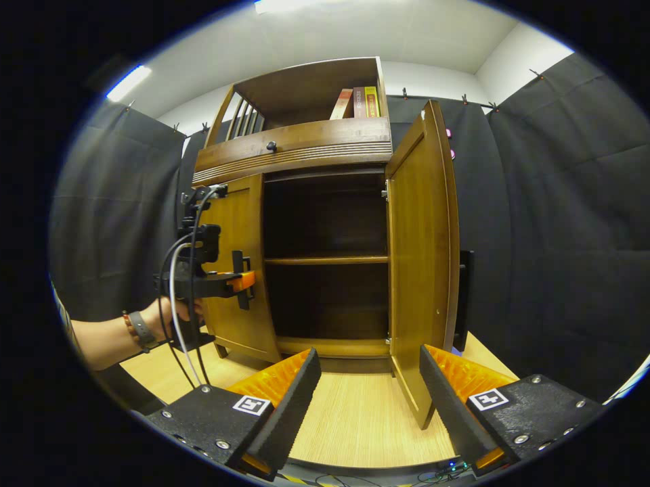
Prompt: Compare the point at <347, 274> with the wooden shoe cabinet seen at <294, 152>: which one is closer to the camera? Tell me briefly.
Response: The closer one is the wooden shoe cabinet seen at <294, 152>.

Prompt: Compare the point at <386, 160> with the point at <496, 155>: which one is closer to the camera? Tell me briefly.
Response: The closer one is the point at <386, 160>.

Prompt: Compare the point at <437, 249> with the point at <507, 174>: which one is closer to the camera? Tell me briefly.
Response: The closer one is the point at <437, 249>.

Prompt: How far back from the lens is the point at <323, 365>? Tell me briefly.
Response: Its depth is about 0.581 m.

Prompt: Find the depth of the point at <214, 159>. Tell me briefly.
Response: Its depth is about 0.549 m.

